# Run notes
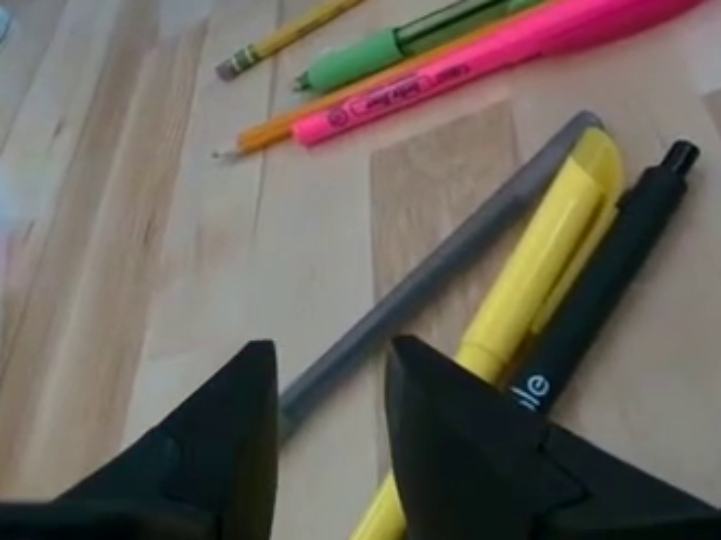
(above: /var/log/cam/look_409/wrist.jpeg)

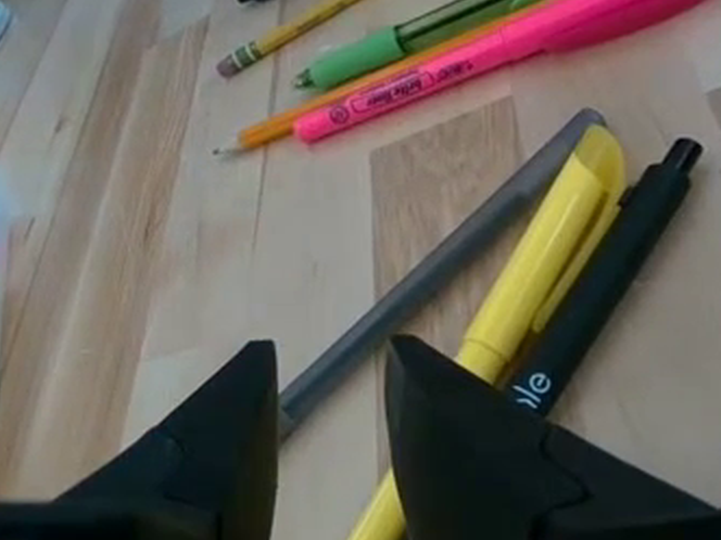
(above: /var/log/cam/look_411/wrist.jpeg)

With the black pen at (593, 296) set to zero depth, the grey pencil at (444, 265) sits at 2.9 cm.
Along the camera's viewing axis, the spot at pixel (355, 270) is 20.3 cm out.
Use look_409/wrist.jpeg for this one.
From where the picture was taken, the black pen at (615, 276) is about 15.7 cm away.
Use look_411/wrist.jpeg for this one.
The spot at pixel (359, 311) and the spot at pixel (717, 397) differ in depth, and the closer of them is the spot at pixel (717, 397).
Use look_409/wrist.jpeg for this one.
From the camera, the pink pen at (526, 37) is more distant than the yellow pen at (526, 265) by 4.4 cm.
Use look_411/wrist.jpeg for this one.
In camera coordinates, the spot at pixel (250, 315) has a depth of 21.4 cm.
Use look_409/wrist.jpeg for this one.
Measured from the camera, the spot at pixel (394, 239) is 20.3 cm away.
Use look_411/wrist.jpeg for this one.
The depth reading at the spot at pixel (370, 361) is 18.2 cm.
